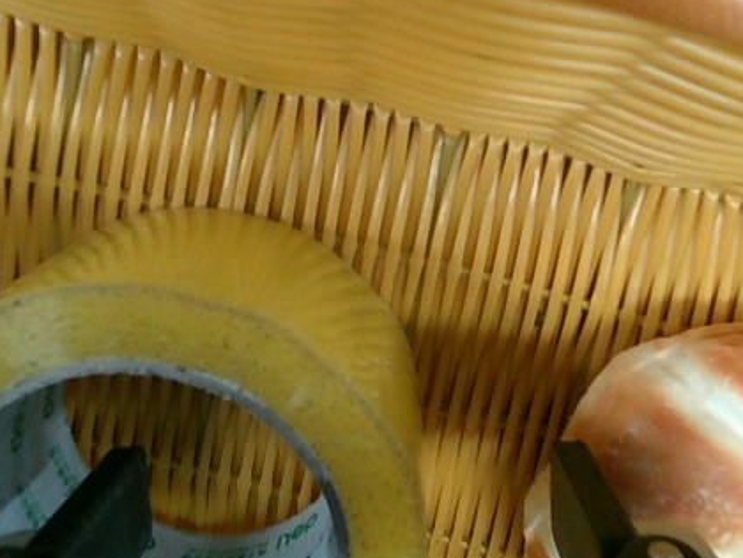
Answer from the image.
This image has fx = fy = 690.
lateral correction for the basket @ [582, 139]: right
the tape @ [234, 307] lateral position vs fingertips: 17 millimetres left
